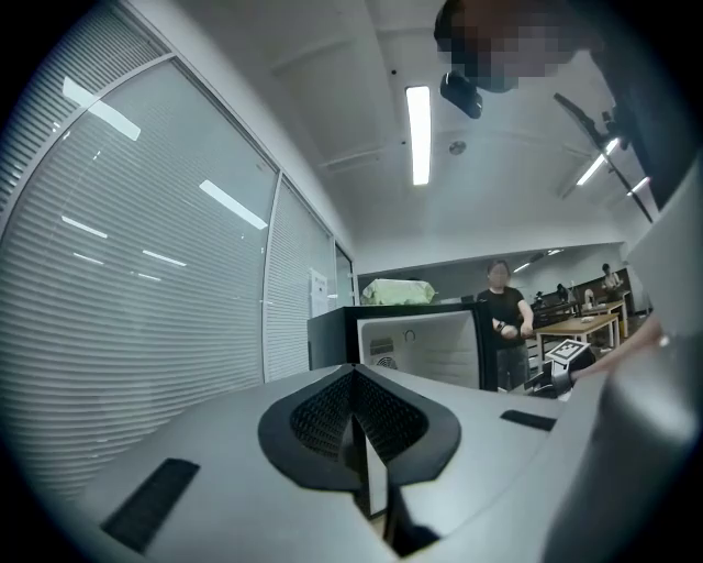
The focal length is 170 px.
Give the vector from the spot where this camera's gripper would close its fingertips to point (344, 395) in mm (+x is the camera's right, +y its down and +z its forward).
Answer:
(-12, 16, -16)

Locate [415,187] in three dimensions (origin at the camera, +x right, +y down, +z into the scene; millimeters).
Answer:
(1187, -1790, 2676)

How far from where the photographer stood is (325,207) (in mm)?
2032

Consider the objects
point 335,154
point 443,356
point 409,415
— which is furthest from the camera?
point 335,154

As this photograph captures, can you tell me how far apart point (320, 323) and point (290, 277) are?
2.882 feet

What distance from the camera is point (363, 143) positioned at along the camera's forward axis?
197.0 cm

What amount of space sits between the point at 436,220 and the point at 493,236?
1.111 meters

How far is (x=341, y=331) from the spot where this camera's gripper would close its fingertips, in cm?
16.1

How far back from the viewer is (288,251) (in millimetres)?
1191

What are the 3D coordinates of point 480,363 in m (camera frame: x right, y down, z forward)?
(0.376, 0.227, 0.385)

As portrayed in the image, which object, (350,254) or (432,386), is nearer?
(432,386)

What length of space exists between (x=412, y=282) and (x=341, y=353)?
247mm

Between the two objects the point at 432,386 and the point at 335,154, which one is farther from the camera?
the point at 335,154

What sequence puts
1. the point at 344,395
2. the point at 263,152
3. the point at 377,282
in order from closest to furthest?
the point at 344,395, the point at 377,282, the point at 263,152

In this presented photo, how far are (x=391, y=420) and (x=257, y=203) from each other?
118.8 centimetres

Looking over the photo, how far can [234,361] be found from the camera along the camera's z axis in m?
0.636

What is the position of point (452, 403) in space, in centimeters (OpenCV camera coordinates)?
(4.5, 5.3, 5.8)

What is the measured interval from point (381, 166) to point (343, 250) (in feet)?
4.939

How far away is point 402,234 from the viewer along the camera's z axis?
2967 mm

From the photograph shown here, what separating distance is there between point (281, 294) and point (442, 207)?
10.560 feet

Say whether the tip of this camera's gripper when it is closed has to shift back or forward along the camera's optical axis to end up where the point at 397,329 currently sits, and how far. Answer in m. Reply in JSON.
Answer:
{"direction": "forward", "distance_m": 0.440}

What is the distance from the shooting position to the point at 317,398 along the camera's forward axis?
0.073 meters

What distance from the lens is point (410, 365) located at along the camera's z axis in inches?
20.93

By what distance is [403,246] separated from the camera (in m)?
2.926

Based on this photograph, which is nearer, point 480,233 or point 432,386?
point 432,386

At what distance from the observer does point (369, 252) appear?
10.158 ft

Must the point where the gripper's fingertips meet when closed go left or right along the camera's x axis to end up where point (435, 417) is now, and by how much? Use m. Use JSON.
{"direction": "right", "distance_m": 0.025}
